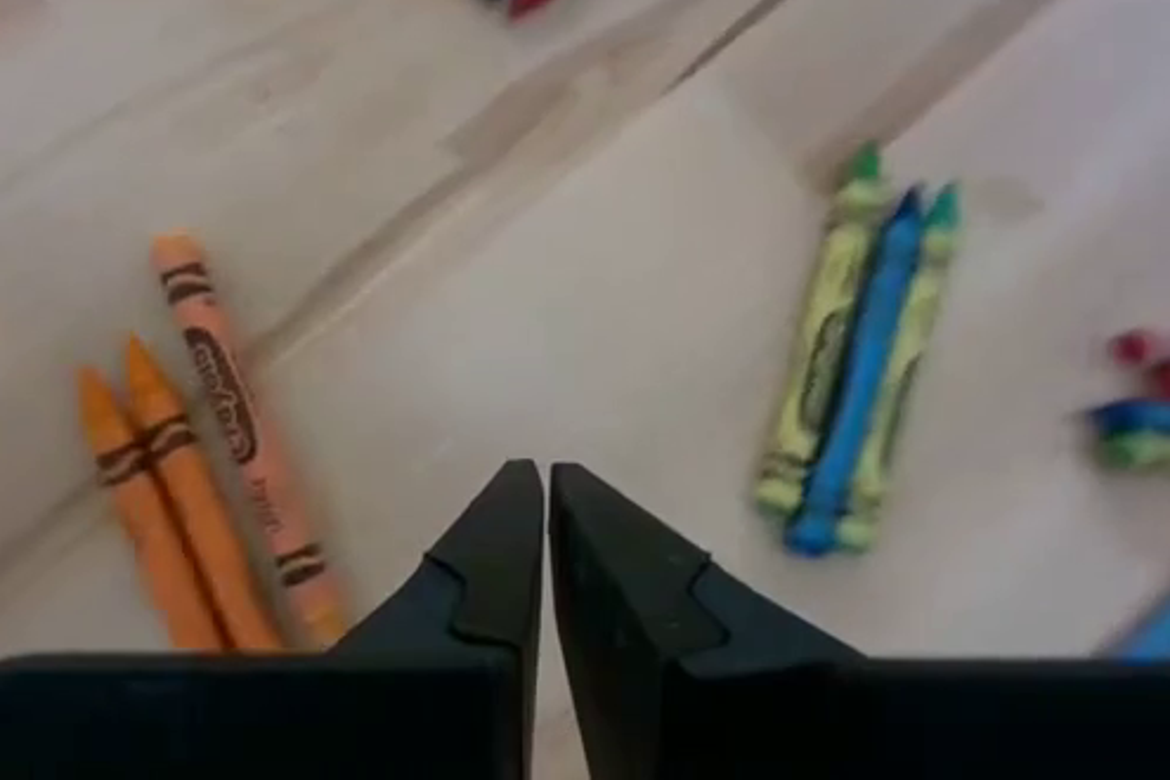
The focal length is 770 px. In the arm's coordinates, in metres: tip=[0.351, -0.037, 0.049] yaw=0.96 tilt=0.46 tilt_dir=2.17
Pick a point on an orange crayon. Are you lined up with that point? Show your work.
Orange crayon: at (126, 473)
Going straight down, the gripper lands at: (480, 472)
Offset right in the image ≈ -0.071 m
Offset up in the image ≈ 0.002 m
Image right, in the arm's axes = (cos(yaw), sin(yaw)) = (cos(0.96), sin(0.96)) = (0.574, 0.819)
Image up, in the arm's axes = (-sin(yaw), cos(yaw)) = (-0.819, 0.574)
Move = offset right * image right + offset up * image up = -0.071 * (0.574, 0.819) + 0.002 * (-0.819, 0.574) = (-0.042, -0.057) m
New position = tip + move = (0.351, -0.037) + (-0.042, -0.057) = (0.309, -0.094) m
Distance to move = sqrt((-0.042)^2 + (-0.057)^2) = 0.071 m
Lined up (within 0.02 m)? 0.071 >= 0.02, so no
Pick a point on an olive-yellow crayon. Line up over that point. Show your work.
Olive-yellow crayon: at (861, 199)
Going straight down, the gripper lands at: (480, 472)
Offset right in the image ≈ 0.089 m
Offset up in the image ≈ 0.063 m
Image right, in the arm's axes = (cos(yaw), sin(yaw)) = (cos(0.96), sin(0.96)) = (0.574, 0.819)
Image up, in the arm's axes = (-sin(yaw), cos(yaw)) = (-0.819, 0.574)
Move = offset right * image right + offset up * image up = 0.089 * (0.574, 0.819) + 0.063 * (-0.819, 0.574) = (-0.001, 0.109) m
New position = tip + move = (0.351, -0.037) + (-0.001, 0.109) = (0.350, 0.072) m
Distance to move = sqrt((-0.001)^2 + 0.109^2) = 0.109 m
Lined up to begin with (within 0.02 m)? 0.109 >= 0.02, so no
